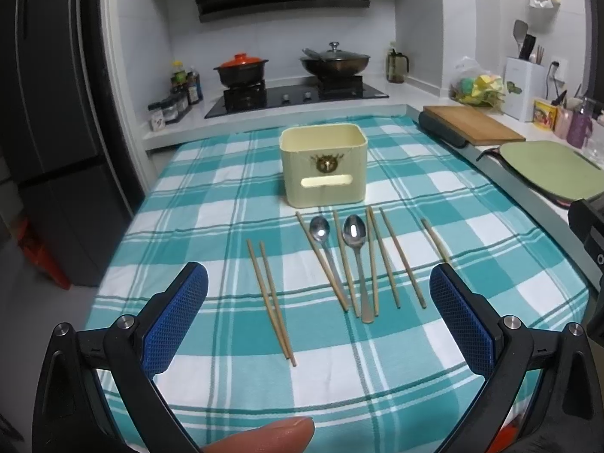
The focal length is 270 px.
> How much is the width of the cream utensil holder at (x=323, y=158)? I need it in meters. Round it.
0.15 m
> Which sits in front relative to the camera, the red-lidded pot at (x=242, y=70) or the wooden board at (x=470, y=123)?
The wooden board
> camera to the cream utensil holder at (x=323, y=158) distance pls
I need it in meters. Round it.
0.46 m
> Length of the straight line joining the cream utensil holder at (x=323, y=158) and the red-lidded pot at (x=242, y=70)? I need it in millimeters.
758 mm
